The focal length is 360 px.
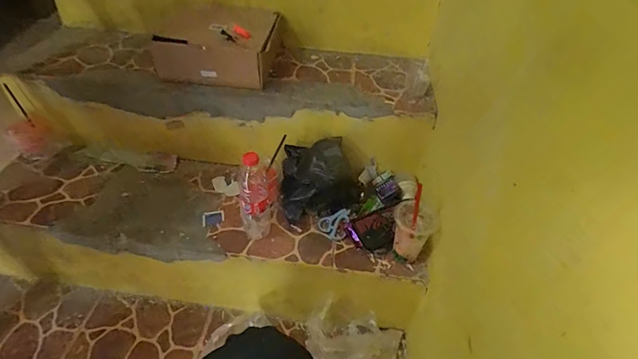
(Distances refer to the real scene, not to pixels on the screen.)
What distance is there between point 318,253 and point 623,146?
0.620 metres

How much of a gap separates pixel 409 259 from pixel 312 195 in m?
0.270

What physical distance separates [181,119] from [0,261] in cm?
65.7

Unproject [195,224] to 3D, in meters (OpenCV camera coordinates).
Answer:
(-0.304, 0.110, 0.885)

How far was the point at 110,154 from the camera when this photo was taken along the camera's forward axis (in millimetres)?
1067

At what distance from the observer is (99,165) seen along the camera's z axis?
42.24 inches

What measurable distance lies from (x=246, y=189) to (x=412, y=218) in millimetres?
354

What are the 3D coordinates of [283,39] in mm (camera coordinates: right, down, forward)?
(-110, -434, 1116)

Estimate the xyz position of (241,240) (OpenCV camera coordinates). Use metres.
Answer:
(-0.184, 0.144, 0.850)

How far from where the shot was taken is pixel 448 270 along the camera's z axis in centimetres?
87.3

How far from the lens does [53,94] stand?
99.4 cm

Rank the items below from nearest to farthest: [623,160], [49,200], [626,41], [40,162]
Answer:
[626,41]
[623,160]
[49,200]
[40,162]

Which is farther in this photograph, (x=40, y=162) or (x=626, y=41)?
(x=40, y=162)

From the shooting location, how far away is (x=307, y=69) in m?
1.046

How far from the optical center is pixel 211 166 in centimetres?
107.2

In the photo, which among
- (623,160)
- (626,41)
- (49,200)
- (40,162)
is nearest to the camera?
(626,41)

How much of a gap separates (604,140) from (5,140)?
153.6 centimetres

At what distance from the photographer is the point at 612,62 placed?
59.8cm

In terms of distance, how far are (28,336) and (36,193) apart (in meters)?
0.371

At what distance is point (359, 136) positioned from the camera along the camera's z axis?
0.949 m

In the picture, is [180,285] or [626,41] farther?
[180,285]

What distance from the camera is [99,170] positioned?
42.18 inches

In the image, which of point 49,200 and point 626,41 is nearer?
point 626,41
